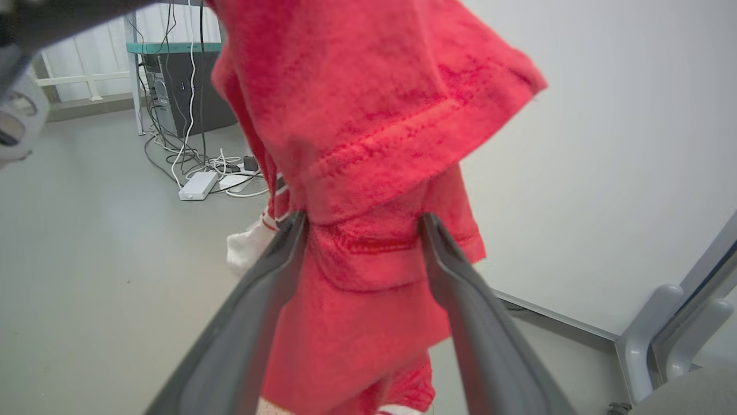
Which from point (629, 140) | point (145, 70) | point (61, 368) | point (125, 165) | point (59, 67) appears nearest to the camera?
point (629, 140)

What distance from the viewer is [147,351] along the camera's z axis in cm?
57.0

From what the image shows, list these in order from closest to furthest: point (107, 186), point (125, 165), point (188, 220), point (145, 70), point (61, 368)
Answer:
point (61, 368), point (188, 220), point (107, 186), point (125, 165), point (145, 70)

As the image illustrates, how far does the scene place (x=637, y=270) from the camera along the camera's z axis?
51.6 centimetres

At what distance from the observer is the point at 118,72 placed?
1.988 m

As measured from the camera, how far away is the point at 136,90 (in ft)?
5.021

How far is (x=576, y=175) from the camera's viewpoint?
50.3 centimetres

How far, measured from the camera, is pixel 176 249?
2.750 ft

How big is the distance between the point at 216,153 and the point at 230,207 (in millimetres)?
676

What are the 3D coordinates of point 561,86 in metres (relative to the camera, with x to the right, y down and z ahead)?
(0.324, -0.200, 0.460)

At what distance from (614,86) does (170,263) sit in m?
1.079

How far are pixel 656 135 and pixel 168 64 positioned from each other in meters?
1.839

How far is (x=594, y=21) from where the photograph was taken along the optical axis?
0.407 meters

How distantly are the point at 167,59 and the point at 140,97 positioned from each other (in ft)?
1.277

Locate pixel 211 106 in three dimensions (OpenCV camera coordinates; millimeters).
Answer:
(-1049, -666, 1871)

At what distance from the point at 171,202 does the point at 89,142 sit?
102.6 centimetres

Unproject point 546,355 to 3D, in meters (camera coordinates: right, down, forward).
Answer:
(0.404, 0.338, 0.619)

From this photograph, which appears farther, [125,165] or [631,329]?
[125,165]

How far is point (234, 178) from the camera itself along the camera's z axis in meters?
1.230

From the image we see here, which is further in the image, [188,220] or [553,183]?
[188,220]

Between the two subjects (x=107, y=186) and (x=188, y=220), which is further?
(x=107, y=186)

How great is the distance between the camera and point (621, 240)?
509 millimetres

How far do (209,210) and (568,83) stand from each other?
1.100 metres
